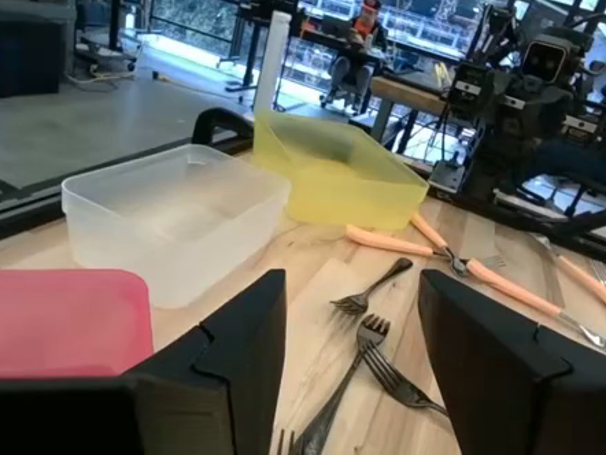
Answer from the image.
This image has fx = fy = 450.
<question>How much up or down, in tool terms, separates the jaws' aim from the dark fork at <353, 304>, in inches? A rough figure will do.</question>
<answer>Down: 6 in.</answer>
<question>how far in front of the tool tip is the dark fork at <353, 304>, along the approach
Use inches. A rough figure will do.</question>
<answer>10 in.</answer>
